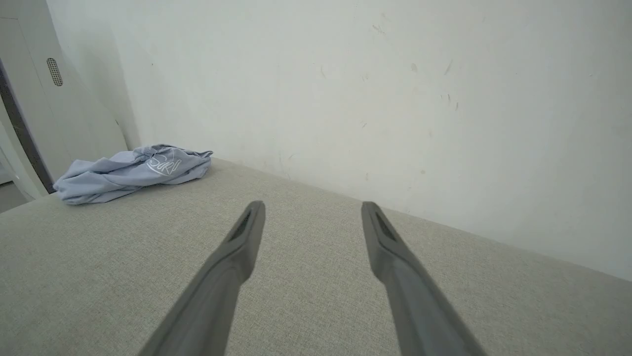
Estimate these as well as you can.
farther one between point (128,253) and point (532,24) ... point (532,24)
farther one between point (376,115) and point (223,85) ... point (223,85)
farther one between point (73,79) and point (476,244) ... point (73,79)
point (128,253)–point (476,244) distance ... 506 millimeters
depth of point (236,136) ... 773 millimeters
